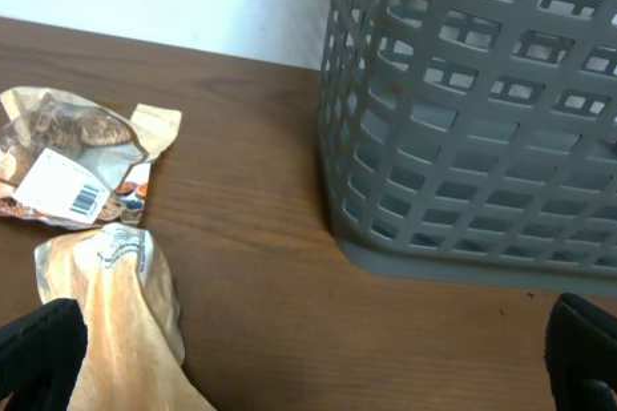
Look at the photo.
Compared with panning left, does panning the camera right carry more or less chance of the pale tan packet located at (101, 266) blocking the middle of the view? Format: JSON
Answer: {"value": "less"}
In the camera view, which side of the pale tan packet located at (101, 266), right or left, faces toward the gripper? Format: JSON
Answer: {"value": "right"}
